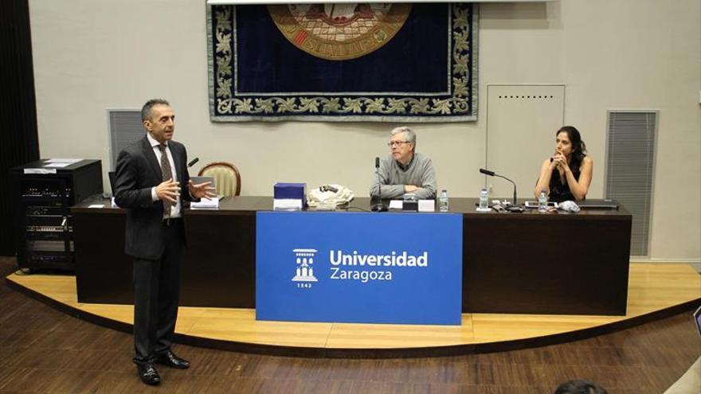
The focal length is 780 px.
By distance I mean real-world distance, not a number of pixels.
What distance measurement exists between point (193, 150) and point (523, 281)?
334cm

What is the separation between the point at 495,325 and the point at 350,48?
285cm

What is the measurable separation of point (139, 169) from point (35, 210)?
2.73m

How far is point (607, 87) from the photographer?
22.0 ft

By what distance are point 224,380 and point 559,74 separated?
13.1 feet

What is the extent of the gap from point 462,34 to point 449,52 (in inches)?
7.1

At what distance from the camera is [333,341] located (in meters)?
4.88

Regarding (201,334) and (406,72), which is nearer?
(201,334)

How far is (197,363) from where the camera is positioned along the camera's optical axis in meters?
4.72

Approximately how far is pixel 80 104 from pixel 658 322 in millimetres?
5244

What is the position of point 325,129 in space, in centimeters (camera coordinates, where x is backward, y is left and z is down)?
(-698, 23, -61)

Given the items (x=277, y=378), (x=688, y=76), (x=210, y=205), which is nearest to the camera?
(x=277, y=378)

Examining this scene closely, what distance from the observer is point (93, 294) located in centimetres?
561

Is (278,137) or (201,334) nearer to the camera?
(201,334)

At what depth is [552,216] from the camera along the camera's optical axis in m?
5.12

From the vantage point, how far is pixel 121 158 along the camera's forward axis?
14.0ft

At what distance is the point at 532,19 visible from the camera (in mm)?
6660

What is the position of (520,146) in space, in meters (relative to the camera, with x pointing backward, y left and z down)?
(-6.79, -1.49, -0.44)

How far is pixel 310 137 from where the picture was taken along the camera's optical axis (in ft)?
23.0

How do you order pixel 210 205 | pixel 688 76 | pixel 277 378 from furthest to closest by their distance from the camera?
pixel 688 76
pixel 210 205
pixel 277 378

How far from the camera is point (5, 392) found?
14.3 ft

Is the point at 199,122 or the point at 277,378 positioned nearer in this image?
the point at 277,378

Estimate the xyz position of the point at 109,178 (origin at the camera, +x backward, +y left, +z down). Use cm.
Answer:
(-672, 209, -16)
